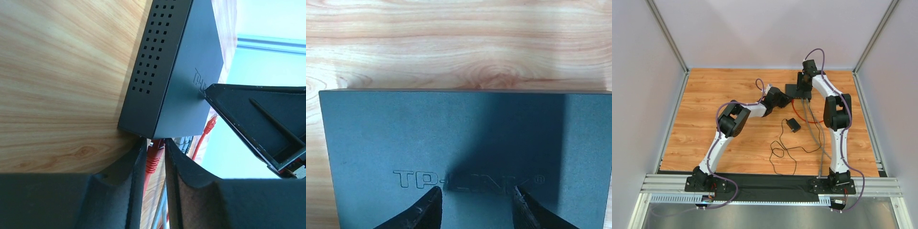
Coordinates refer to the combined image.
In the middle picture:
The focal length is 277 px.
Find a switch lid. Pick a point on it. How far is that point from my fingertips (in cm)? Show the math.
Where the fingertips would meet: at (476, 193), depth ≈ 14.9 cm
Switch lid: at (468, 135), depth ≈ 14.5 cm
Ahead = object depth - fingertip depth = 14.5 - 14.9 = -0.4 cm
Right of the fingertips ≈ -0.4 cm
Down from the fingertips ≈ -3.1 cm
Total distance = sqrt(ahead^2 + right^2 + down^2) = sqrt((-0.4)^2 + (-0.4)^2 + (-3.1)^2) = 3.2 cm
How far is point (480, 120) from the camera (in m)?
0.141
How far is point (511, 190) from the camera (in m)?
0.150
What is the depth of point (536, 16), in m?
0.146
